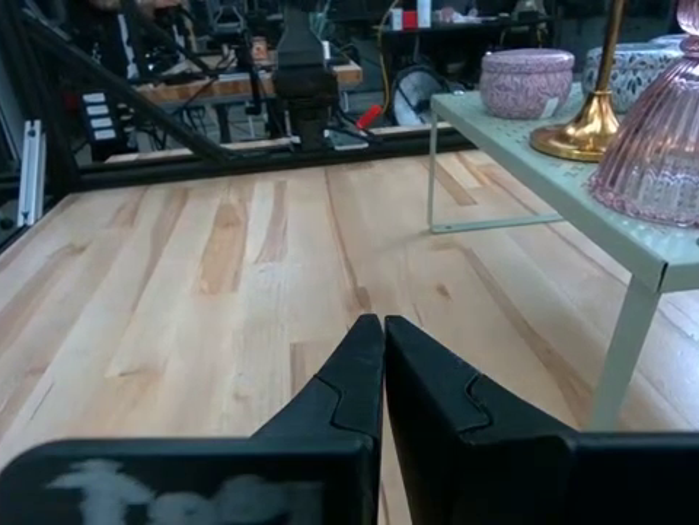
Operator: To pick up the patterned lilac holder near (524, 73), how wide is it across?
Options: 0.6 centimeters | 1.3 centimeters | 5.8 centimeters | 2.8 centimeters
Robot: 5.8 centimeters
